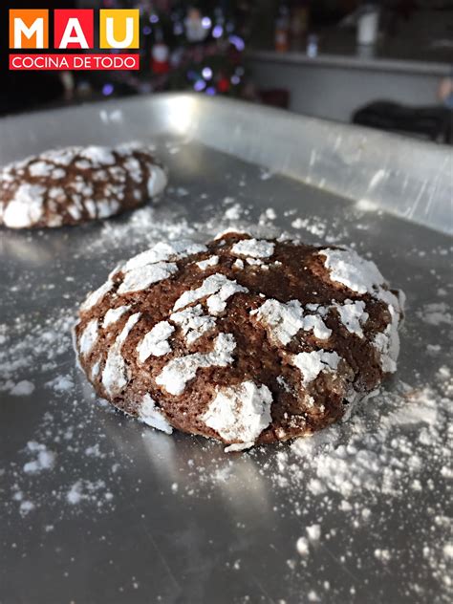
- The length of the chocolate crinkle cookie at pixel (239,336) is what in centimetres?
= 6.3
